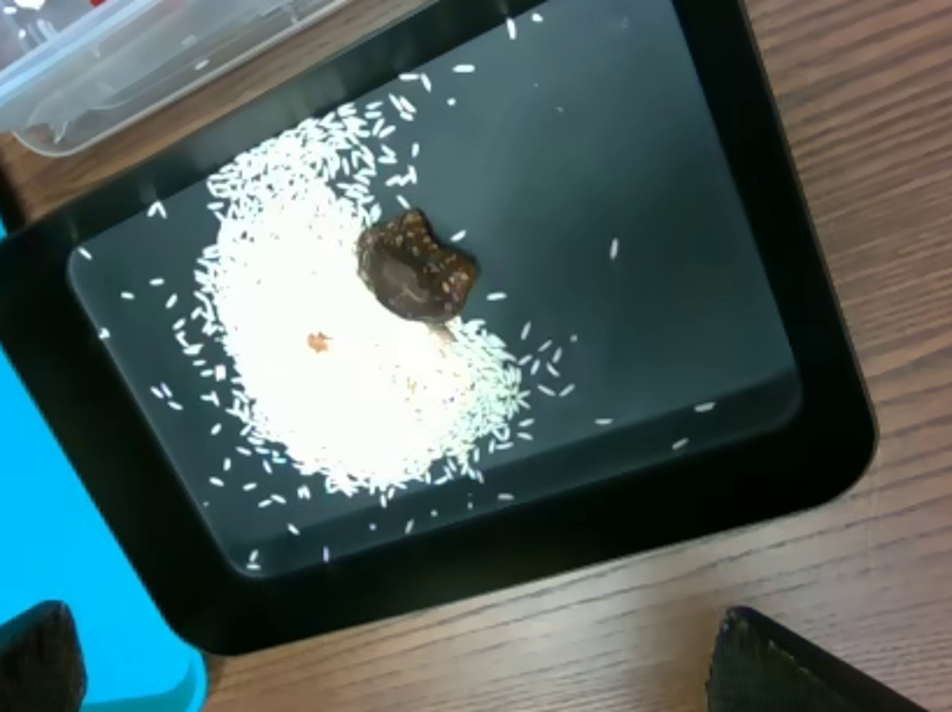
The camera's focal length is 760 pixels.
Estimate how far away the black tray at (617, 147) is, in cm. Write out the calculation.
Actual size ≈ 27.2 cm
Opposite edges: (54, 427), (796, 189)
Size in pixels = √((796 − 54)² + (427 − 189)²) = 779 px
Depth = focal length × actual size / size in pixels = 760 × 27.2 / 779 = 26.5 cm
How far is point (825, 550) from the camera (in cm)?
28.3
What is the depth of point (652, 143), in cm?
24.7
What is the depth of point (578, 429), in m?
0.29
